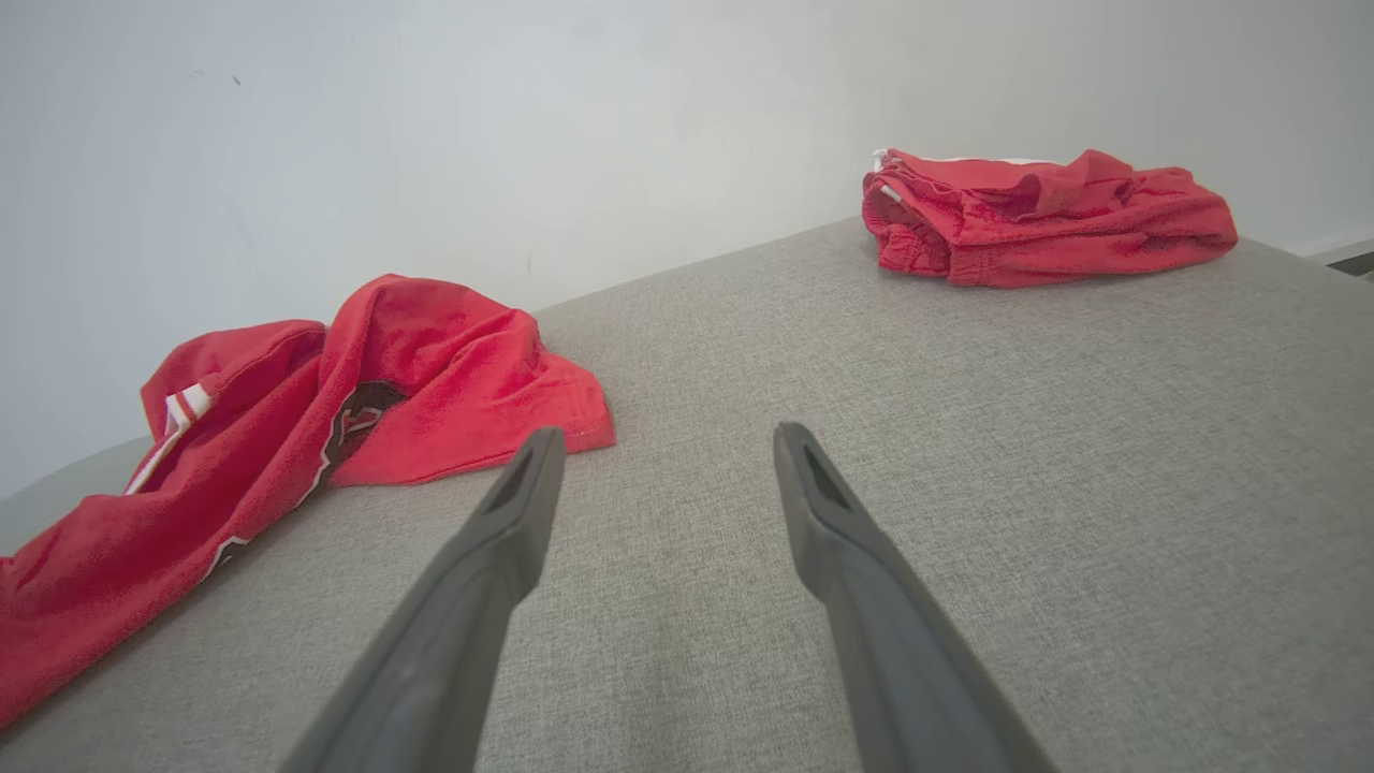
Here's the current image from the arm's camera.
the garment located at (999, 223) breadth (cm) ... 5.6
